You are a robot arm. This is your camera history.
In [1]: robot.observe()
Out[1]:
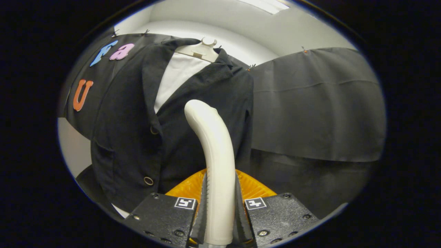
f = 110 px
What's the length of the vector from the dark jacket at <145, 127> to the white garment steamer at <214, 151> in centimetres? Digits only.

15.6

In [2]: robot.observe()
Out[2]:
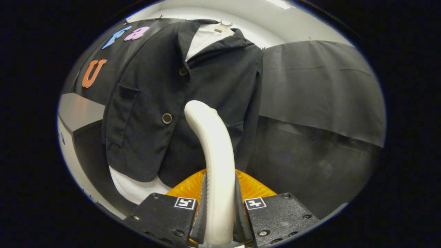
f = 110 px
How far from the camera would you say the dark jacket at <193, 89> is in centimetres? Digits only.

21.0

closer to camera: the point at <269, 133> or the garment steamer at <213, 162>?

garment steamer at <213, 162>

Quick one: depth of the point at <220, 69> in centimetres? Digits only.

22.4

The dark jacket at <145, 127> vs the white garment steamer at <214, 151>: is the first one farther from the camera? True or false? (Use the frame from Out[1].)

true

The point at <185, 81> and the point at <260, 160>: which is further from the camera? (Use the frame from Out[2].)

point at <260, 160>

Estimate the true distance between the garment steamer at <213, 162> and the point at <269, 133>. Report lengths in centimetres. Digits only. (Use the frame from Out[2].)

48.9

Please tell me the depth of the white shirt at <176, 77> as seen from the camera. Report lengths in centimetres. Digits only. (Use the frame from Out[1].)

21.4

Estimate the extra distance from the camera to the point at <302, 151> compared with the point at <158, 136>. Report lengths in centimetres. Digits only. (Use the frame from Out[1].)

16.9

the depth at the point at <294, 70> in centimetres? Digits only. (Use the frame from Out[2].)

43.2

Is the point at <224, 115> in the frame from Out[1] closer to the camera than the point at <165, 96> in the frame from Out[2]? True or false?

false

